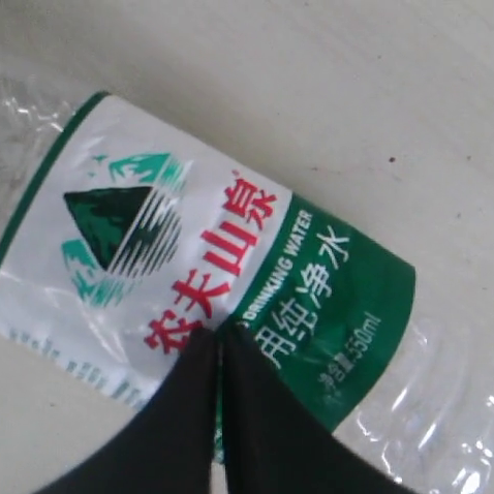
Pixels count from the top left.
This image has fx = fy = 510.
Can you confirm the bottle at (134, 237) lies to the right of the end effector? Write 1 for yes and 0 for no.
0
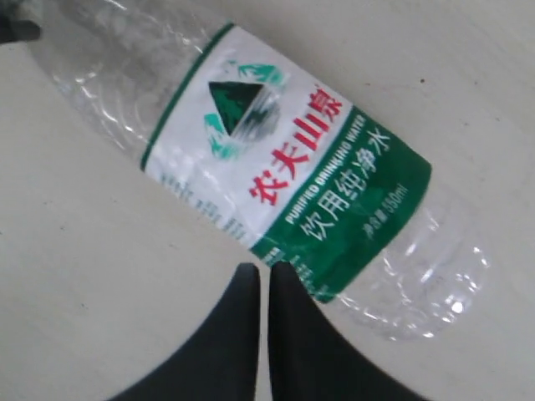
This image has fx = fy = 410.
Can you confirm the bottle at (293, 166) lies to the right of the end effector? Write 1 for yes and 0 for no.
1
